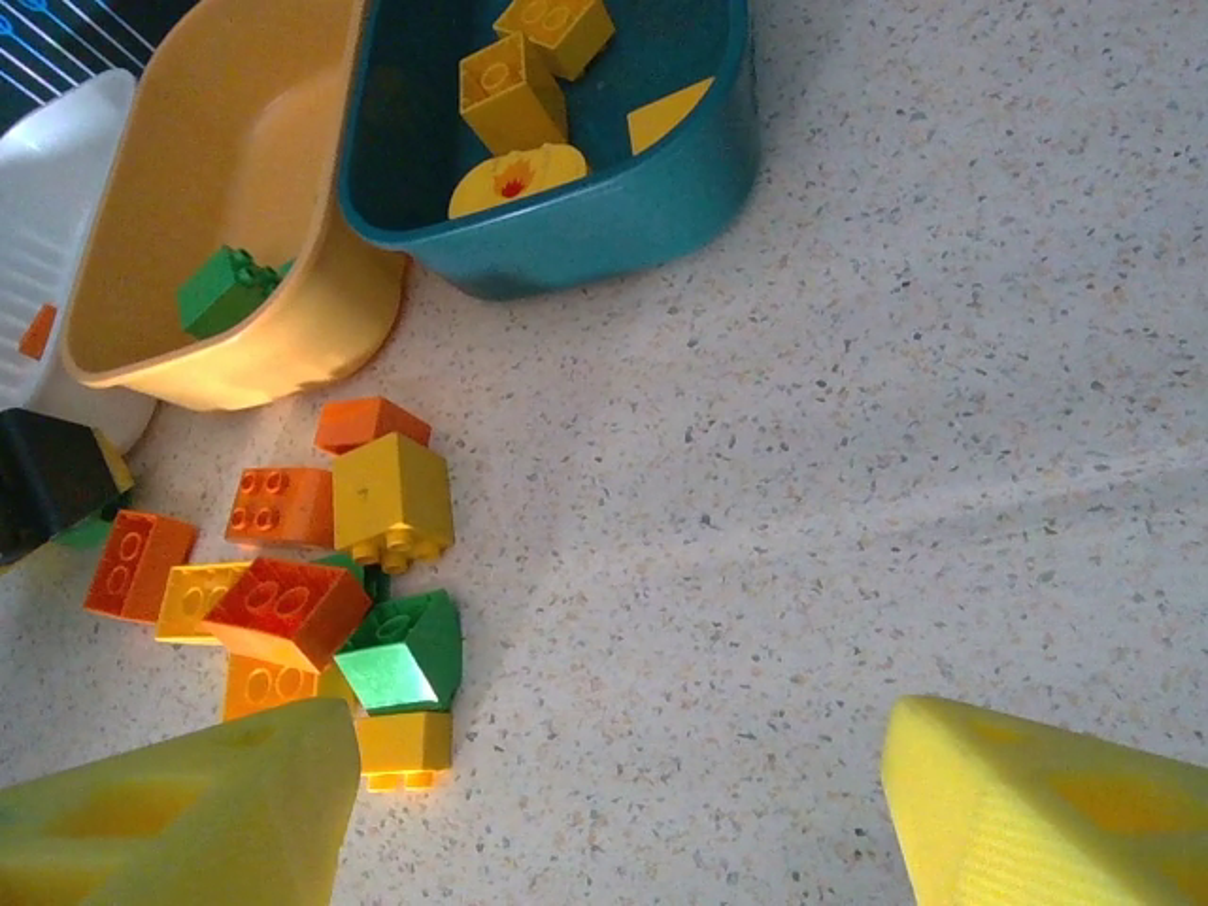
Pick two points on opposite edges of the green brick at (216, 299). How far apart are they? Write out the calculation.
Real size: about 4.6 cm
Edges: (185, 331), (253, 263)
Size in the image = sqrt((253 - 185)^2 + (331 - 263)^2) = 96 px
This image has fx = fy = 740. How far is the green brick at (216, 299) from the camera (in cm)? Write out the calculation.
Depth = focal length * real size / size in the image = 740 * 4.6 / 96 = 35.5 cm
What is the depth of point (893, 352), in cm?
23.8
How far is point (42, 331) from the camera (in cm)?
44.2
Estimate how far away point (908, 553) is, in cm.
21.5
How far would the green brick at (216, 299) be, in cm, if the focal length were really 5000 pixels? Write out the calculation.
Depth = focal length * real size / size in the image = 5000 * 4.6 / 96 = 239.6 cm
